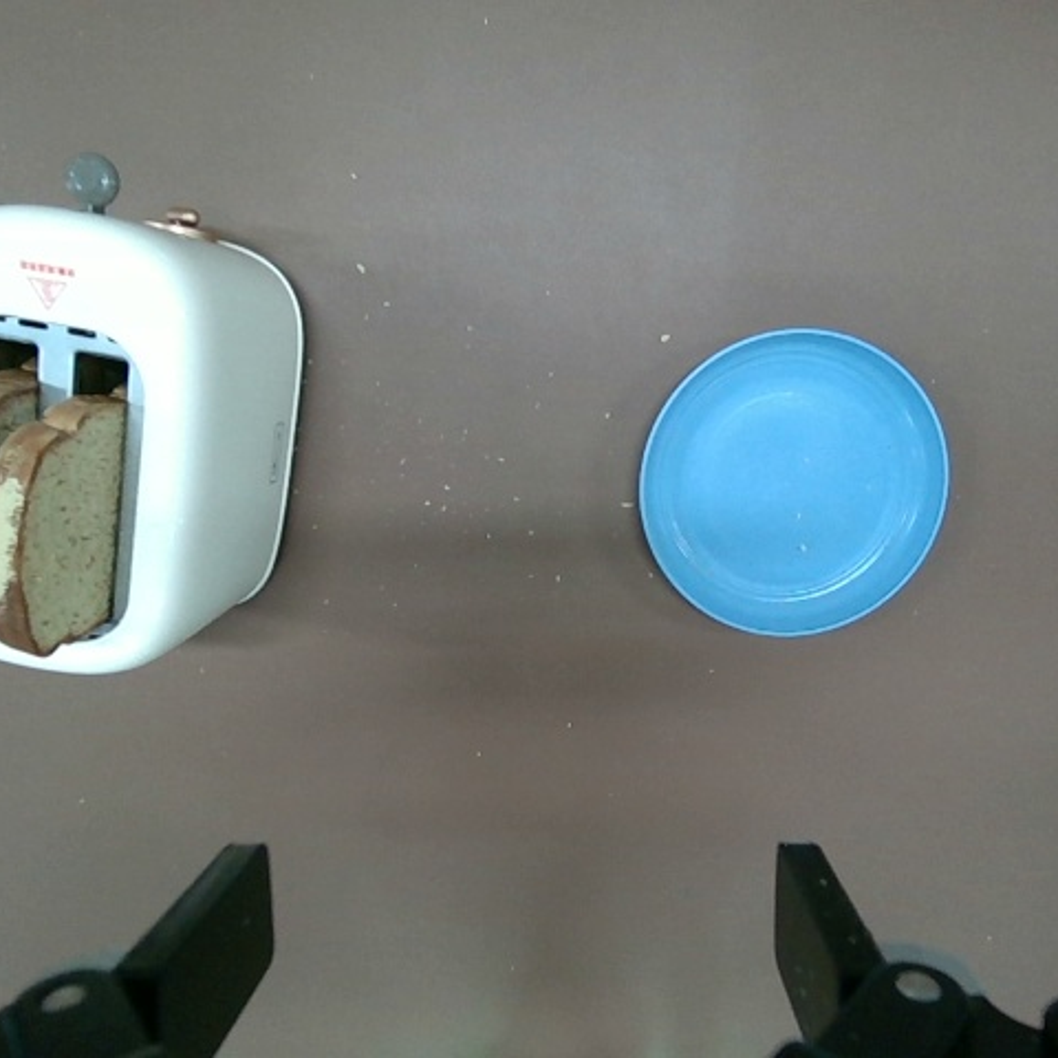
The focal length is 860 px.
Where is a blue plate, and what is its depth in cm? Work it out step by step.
Pixel: (794, 479)
Edges: (681, 595), (906, 371)
Size in the image = sqrt((906 - 681)**2 + (595 - 371)**2) = 317 px
Physical size ~ 20.0 cm
Depth = focal length * physical size / size in the image = 860 * 20.0 / 317 = 54.3 cm
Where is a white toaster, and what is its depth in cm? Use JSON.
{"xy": [177, 430], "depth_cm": 39.9}
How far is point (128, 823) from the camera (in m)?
0.62
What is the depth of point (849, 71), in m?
0.51
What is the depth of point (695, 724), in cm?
60.6
